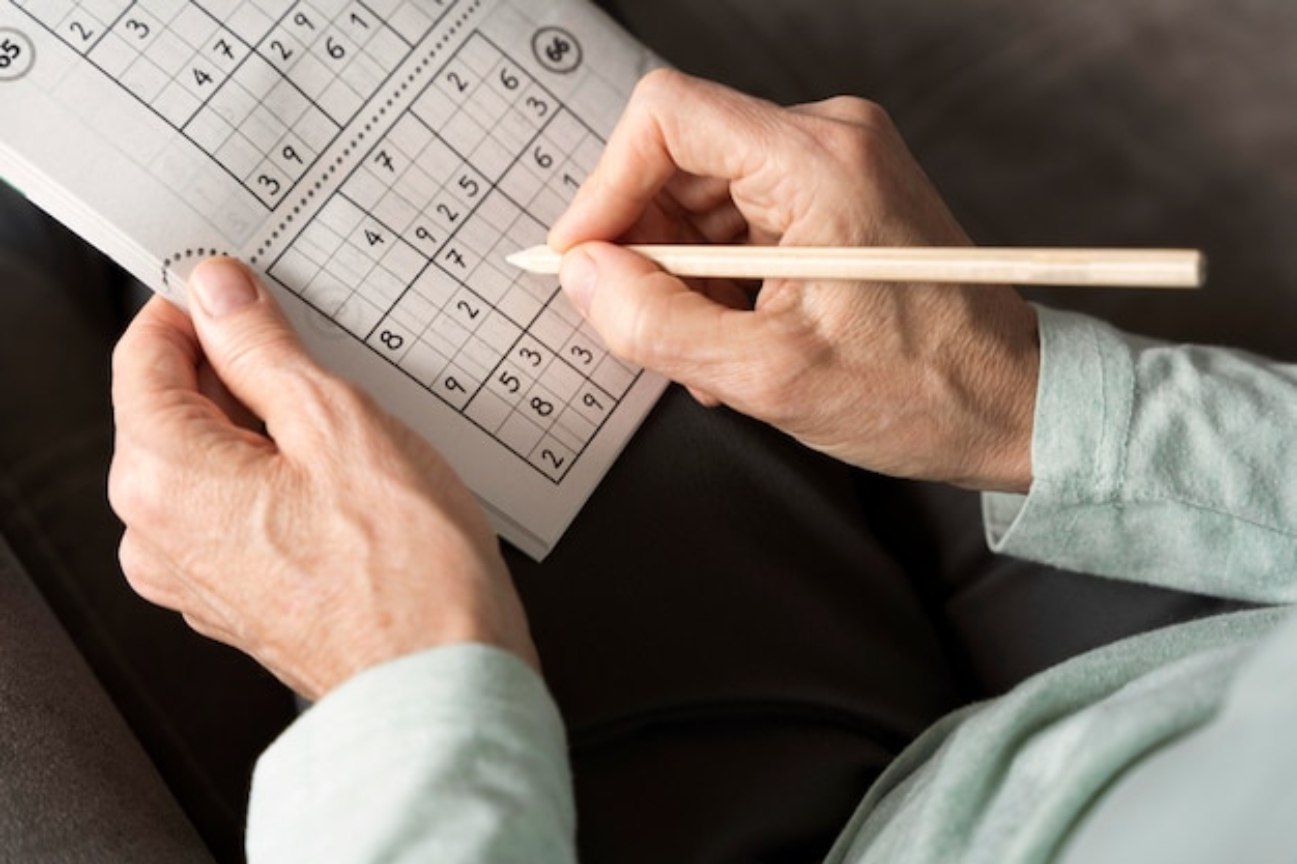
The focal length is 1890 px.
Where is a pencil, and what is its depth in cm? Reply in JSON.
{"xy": [918, 264], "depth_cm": 46.4}
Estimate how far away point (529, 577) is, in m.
0.554
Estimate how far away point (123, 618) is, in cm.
59.2
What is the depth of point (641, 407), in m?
0.571
